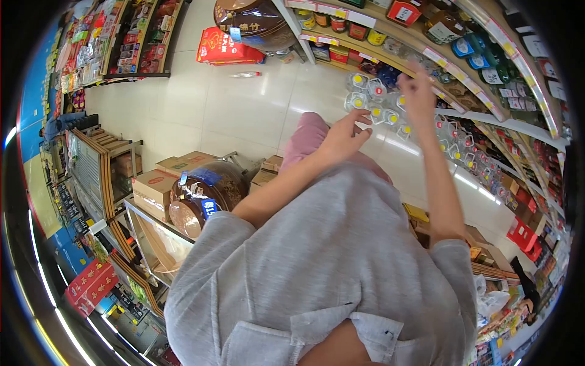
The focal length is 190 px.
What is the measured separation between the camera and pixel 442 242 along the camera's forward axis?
27.2cm

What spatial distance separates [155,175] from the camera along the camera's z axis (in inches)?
45.32

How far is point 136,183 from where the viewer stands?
1.027 meters

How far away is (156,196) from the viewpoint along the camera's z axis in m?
1.000

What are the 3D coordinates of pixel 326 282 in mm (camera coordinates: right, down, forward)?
(43, 113, 202)

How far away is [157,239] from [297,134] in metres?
1.408

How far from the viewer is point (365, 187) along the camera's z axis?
0.395 meters

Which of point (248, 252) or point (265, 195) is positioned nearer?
point (248, 252)

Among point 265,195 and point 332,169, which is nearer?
point 265,195

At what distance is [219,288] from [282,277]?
0.075 metres

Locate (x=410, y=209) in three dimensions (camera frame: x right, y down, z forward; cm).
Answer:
(103.5, 19.2, 138.4)

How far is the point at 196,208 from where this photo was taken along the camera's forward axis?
3.001ft

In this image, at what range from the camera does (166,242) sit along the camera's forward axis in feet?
4.132

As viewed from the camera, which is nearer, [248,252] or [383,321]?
[383,321]

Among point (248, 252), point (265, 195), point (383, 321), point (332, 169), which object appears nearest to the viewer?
point (383, 321)

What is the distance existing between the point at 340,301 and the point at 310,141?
599mm

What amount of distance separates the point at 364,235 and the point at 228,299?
0.727 ft

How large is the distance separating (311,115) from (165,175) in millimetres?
1142

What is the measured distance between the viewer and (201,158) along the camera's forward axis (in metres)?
1.699

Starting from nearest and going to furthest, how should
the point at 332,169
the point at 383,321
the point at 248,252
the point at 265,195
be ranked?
1. the point at 383,321
2. the point at 248,252
3. the point at 265,195
4. the point at 332,169

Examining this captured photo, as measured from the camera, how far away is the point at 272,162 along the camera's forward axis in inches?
57.50

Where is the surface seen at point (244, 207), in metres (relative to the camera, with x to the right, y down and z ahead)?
(-0.095, 0.041, 0.381)

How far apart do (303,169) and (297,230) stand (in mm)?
151
